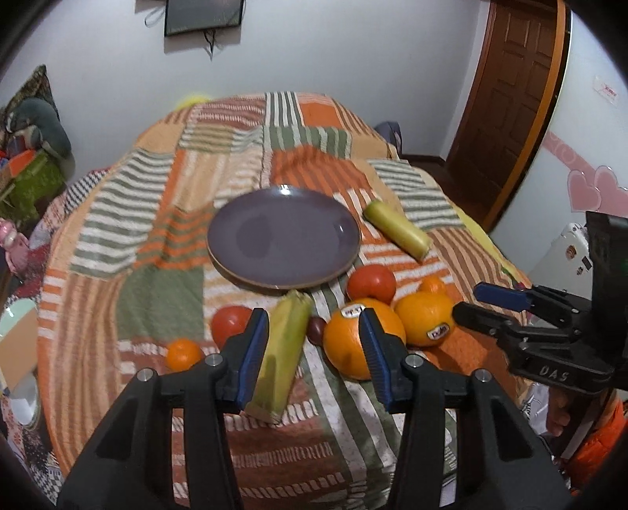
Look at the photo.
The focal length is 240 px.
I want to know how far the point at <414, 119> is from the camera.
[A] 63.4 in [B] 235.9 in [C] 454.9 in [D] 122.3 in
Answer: [A] 63.4 in
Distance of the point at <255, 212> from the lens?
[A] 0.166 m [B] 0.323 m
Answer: [B] 0.323 m
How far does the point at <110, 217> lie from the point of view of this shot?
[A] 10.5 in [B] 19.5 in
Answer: [A] 10.5 in
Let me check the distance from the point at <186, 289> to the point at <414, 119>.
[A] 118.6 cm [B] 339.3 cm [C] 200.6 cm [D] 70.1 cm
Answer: [C] 200.6 cm
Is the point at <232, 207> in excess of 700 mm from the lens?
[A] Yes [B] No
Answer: [B] No
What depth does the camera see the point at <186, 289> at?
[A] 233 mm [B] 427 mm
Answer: [A] 233 mm
